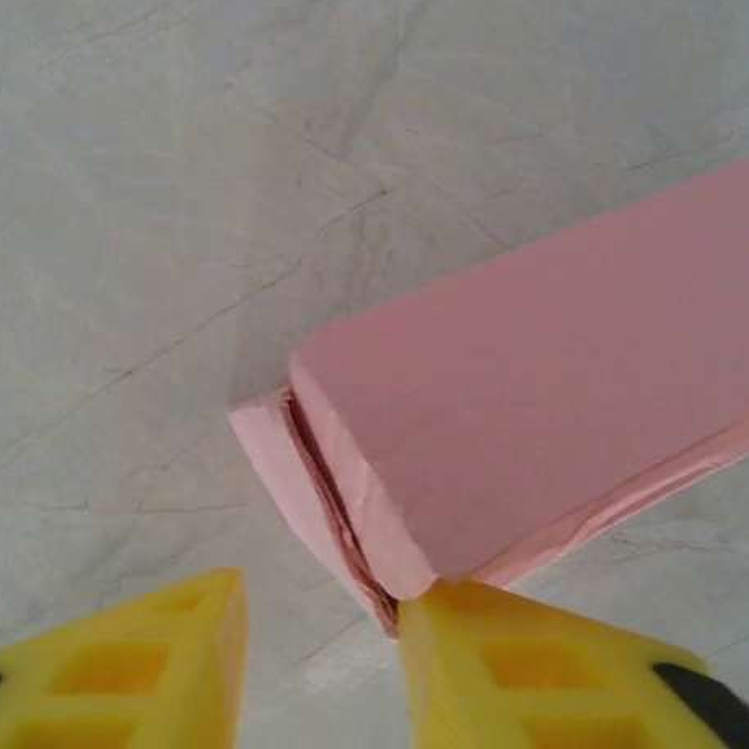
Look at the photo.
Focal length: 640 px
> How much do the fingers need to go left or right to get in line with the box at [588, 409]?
Right 1.6 in.
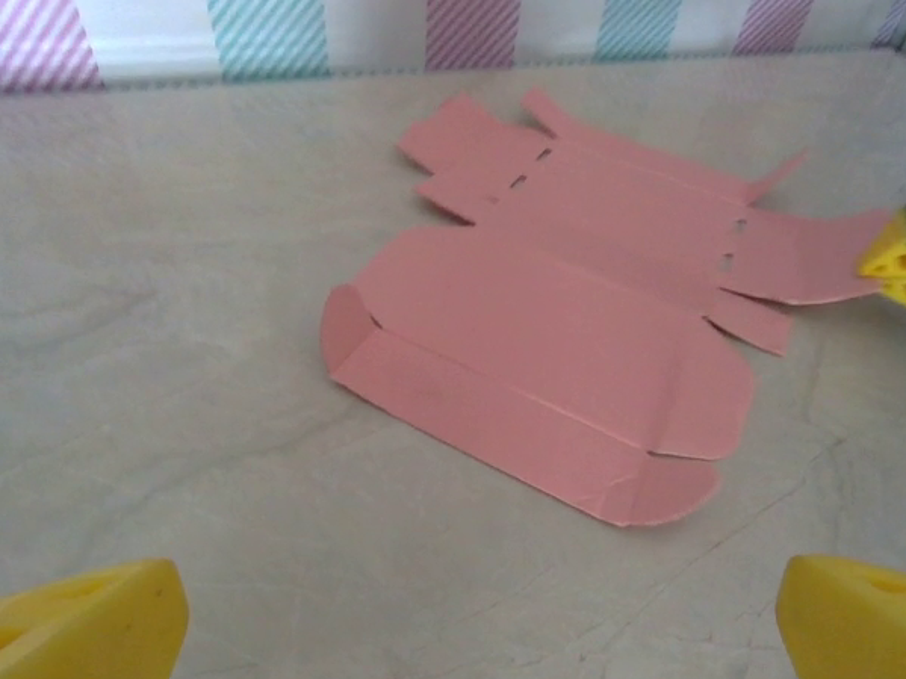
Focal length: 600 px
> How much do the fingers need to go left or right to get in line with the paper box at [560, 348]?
Right 1.7 in.
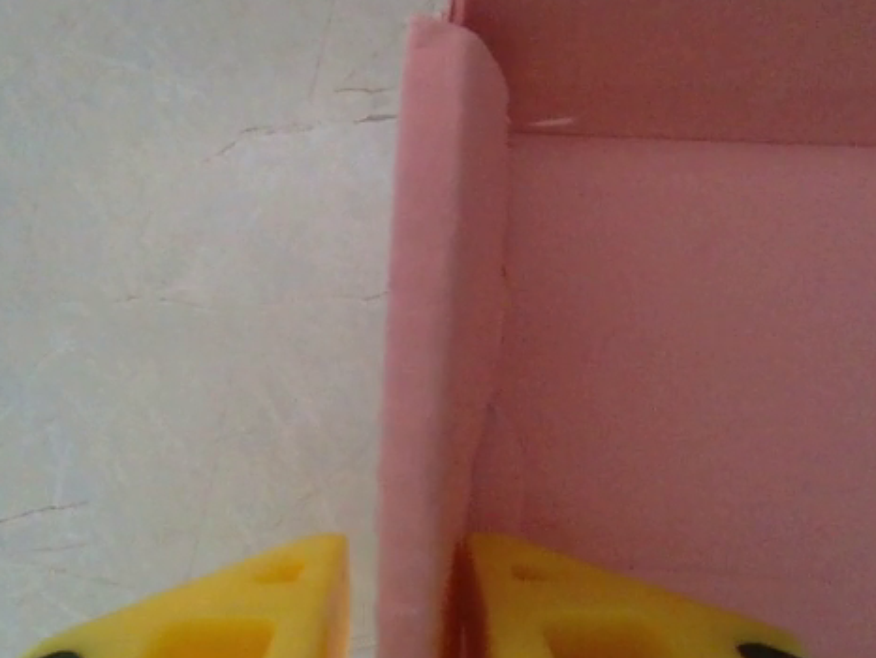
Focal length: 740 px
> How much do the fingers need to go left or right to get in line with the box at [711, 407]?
Right 1.7 in.
